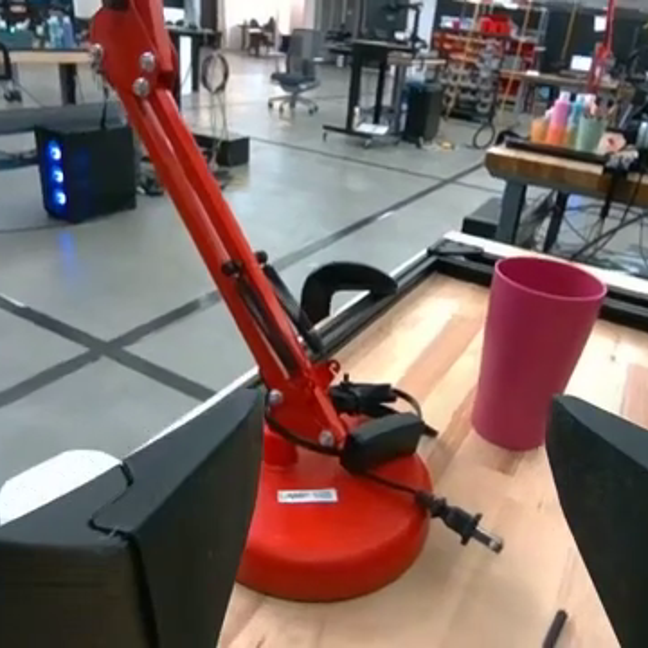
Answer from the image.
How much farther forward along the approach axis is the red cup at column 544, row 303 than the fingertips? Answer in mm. 263
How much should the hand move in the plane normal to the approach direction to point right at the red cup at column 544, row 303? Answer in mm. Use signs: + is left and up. [-111, -57]
